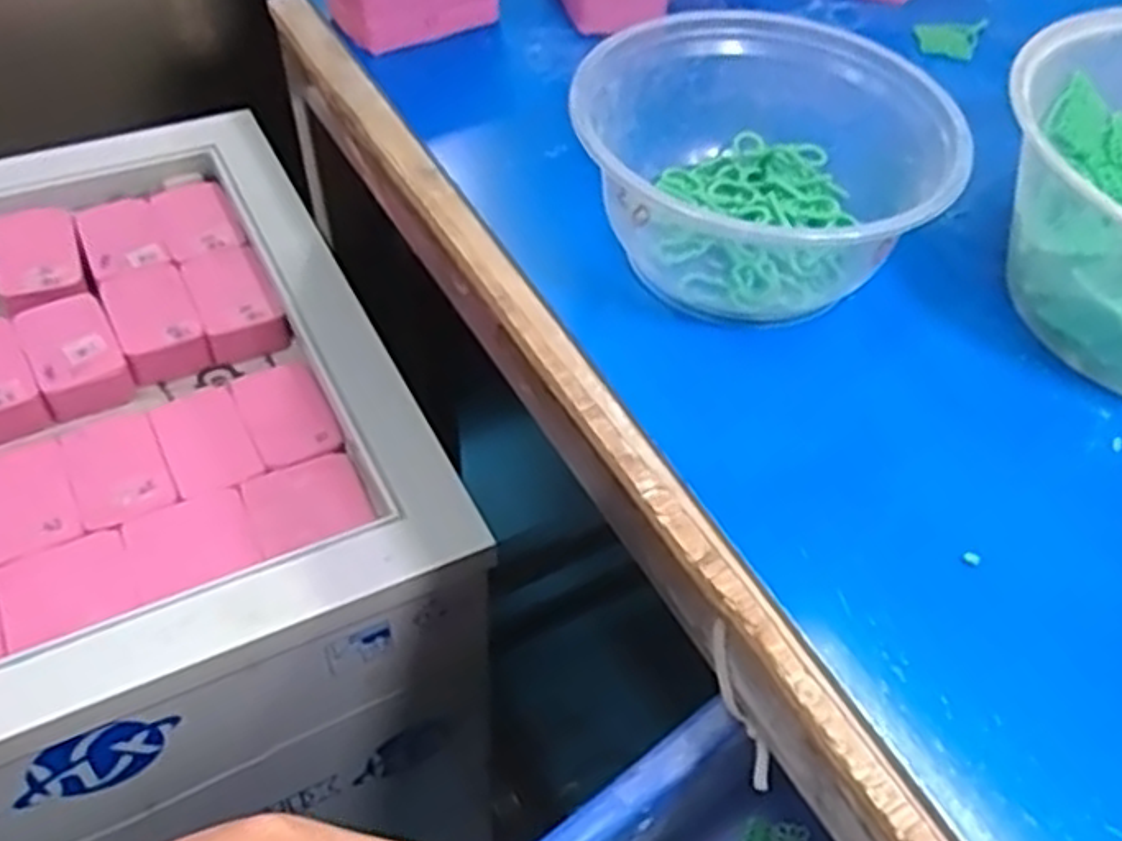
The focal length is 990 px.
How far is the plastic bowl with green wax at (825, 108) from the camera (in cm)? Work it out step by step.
Edges: (577, 138), (972, 138)
True size ~ 14.6 cm
Size in the image = 972 - 577 = 395 px
Distance from the camera = focal length * true size / size in the image = 990 * 14.6 / 395 = 36.6 cm
